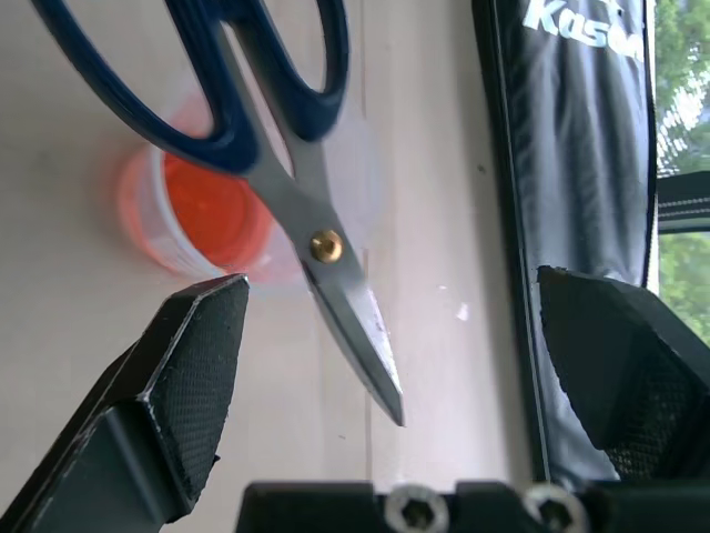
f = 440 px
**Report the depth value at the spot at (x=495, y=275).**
Depth: 12.3 in.

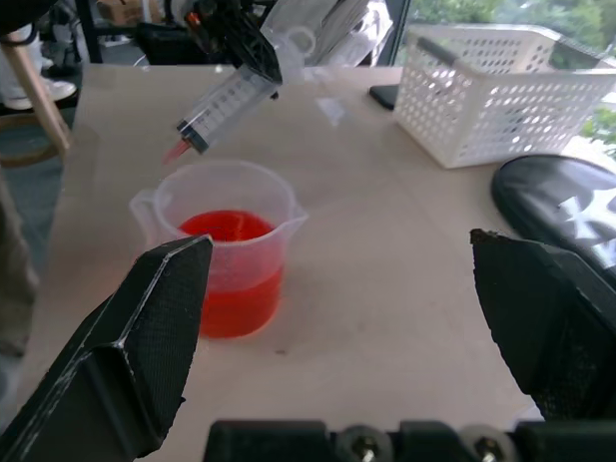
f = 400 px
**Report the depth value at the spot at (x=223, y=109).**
Depth: 12.7 in.

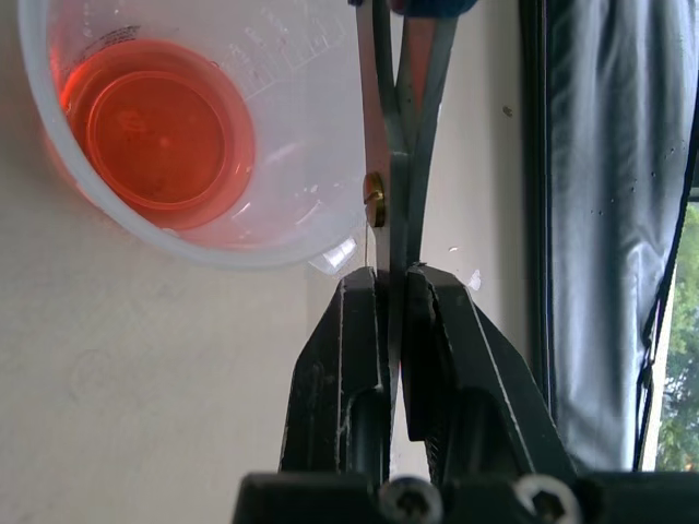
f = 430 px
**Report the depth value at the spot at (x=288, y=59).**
Depth: 6.5 in.

